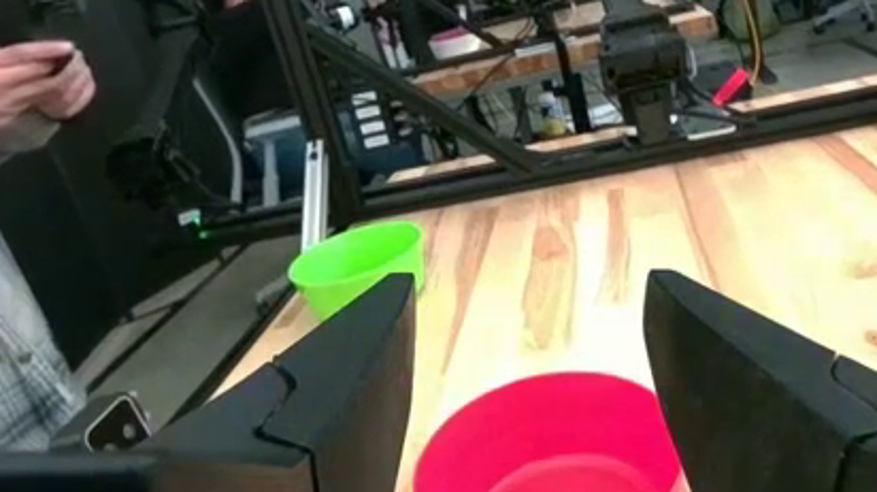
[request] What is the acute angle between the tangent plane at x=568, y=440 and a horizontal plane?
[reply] 79°
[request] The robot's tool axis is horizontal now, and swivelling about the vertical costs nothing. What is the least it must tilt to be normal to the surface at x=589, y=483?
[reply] 87°
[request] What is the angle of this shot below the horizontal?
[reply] 22°
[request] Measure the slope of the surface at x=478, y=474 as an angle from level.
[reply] 74°
